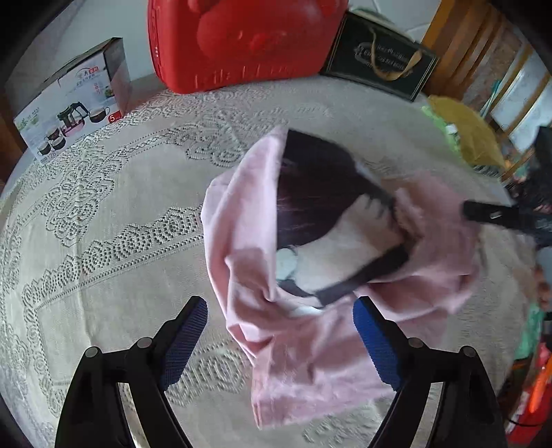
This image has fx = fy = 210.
If I'm looking through this camera, how far away is the spot at (396, 133), in centimetres? Round it.
Answer:
approx. 32cm
Find the depth of the spot at (443, 180). Measure in centimetres. Round it.
Answer:
approx. 30cm
what's the real distance the spot at (131, 116) to the spot at (102, 168)
Measure in centimetres. Round it.
Answer:
approx. 12cm
How far does the camera sit from the spot at (153, 77), in centimetres? Round it.
Answer:
approx. 32cm
Check whether the distance from the camera to the spot at (420, 152) exceeds 20cm. Answer yes or no.
Answer:
yes
What's the camera depth reading for the spot at (131, 116), in centimetres? Round it.
Answer:
approx. 26cm
Could you tell me how far apart the spot at (396, 133) and the spot at (420, 152) really are, in centimetres? Round it.
Answer:
approx. 6cm
Estimate how far from the lens the spot at (231, 108) is. Measure in centimetres. Round it.
Answer:
approx. 28cm
